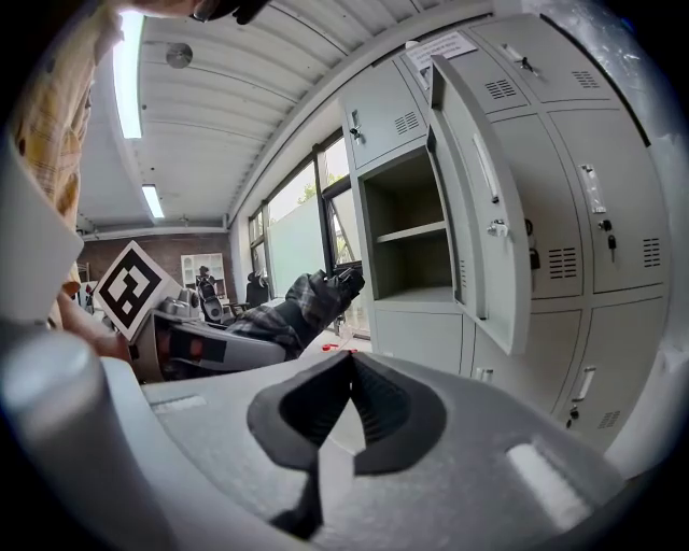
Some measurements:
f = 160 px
Which is closest to the camera between the spot at pixel (x=284, y=125) and the spot at pixel (x=308, y=164)?
Answer: the spot at pixel (x=284, y=125)
Can you tell if the spot at pixel (x=268, y=269) is more than 1 m away from the camera?
Answer: yes
Is it the case that the spot at pixel (x=382, y=350) is closer to the camera than the spot at pixel (x=241, y=192)?
Answer: yes
What is the distance between the camera and the spot at pixel (x=238, y=153)? Give it in m. Round it.
Answer: roughly 1.8 m
The spot at pixel (x=312, y=257) — depth? Give it in m. Round it.
Answer: roughly 2.0 m
Give me the direct distance from the spot at pixel (x=241, y=192) to the spot at pixel (x=308, y=164). Give it in m. Round it.
Answer: roughly 1.7 m
